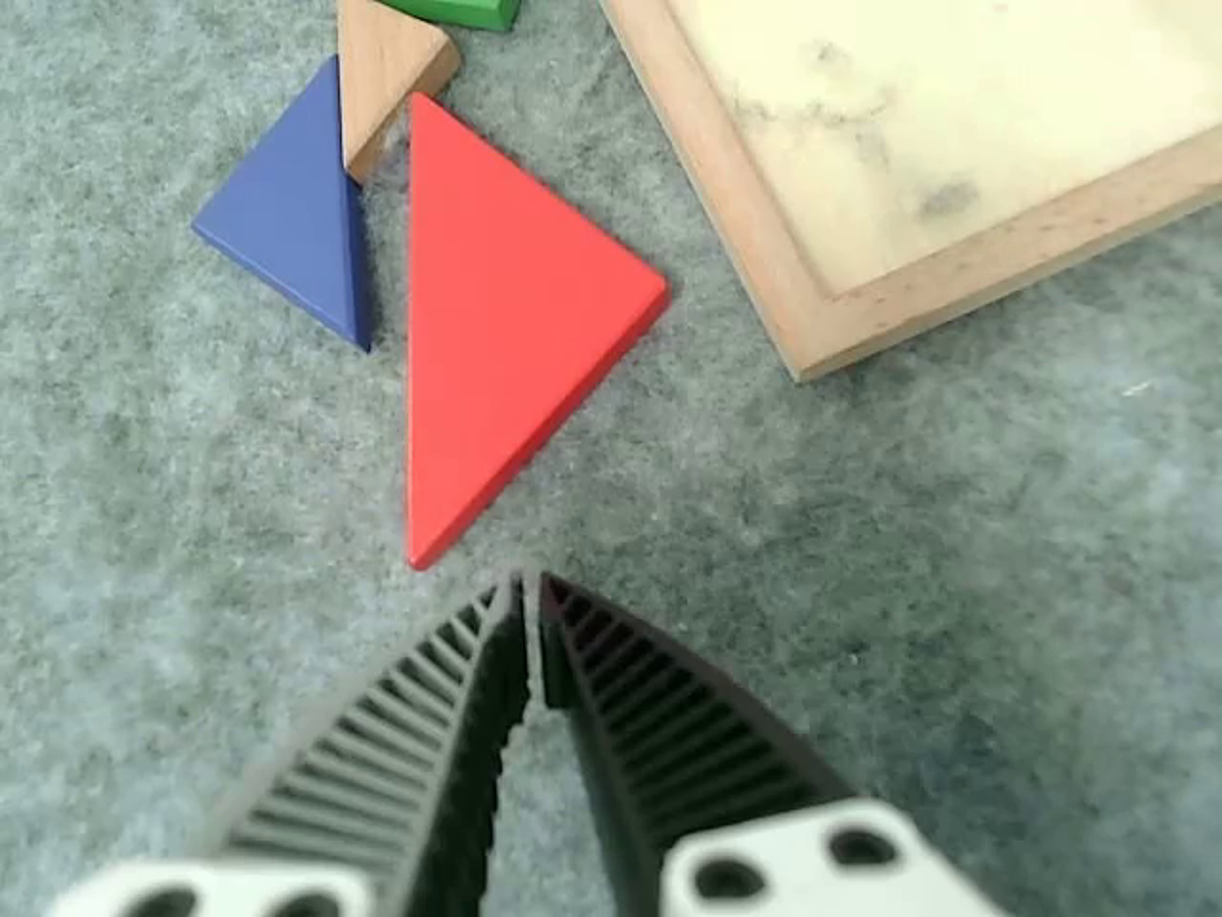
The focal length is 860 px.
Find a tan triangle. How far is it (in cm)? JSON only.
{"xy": [390, 69], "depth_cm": 17.5}
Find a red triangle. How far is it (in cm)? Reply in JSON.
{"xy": [501, 325], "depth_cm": 15.7}
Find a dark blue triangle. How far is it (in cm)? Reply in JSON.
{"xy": [298, 211], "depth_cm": 17.1}
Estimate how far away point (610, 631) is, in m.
0.113
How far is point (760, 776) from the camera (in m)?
0.086
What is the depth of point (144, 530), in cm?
16.9
